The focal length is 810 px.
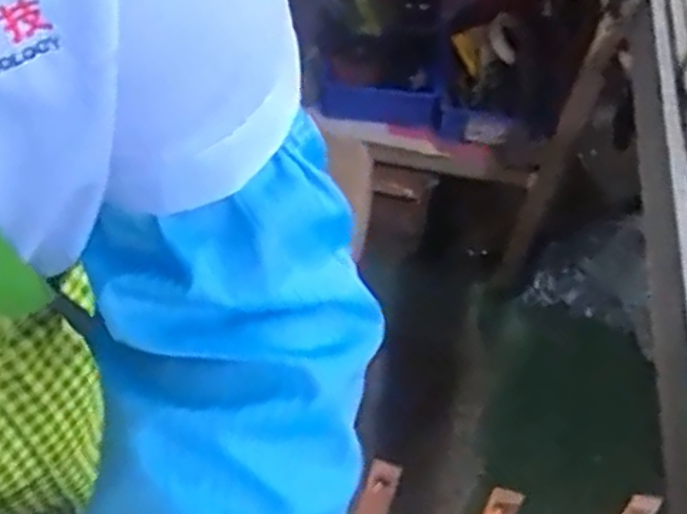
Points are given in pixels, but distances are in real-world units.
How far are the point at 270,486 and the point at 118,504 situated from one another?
0.06 meters

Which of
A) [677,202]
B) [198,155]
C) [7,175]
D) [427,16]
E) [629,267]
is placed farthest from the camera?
[629,267]

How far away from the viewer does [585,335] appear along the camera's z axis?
60.49 inches

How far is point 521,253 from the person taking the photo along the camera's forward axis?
149.1cm

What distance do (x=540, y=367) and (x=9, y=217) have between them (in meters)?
1.33

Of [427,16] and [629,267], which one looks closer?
[427,16]

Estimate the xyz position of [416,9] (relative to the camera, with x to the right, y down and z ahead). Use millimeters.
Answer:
(113, -384, 1237)

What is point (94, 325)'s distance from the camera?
0.30m

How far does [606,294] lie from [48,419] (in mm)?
1263

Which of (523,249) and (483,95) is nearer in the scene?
(483,95)

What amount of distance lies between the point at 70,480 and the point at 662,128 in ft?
2.27

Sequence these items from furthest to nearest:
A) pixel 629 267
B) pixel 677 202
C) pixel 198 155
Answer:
pixel 629 267 → pixel 677 202 → pixel 198 155

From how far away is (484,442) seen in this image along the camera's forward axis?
1.43 meters

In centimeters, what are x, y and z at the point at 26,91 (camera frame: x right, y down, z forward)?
(-8.7, -4.5, 21.4)

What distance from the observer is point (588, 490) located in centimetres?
135.6

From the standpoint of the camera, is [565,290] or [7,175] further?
[565,290]

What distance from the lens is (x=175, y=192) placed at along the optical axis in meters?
0.26

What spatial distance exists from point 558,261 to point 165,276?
144.3cm

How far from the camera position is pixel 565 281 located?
5.196 ft

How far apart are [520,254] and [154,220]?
4.193 feet

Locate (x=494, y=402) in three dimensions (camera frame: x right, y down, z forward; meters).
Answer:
(0.264, 0.254, 1.462)

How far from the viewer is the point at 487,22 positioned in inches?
55.45

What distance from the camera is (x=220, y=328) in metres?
0.28
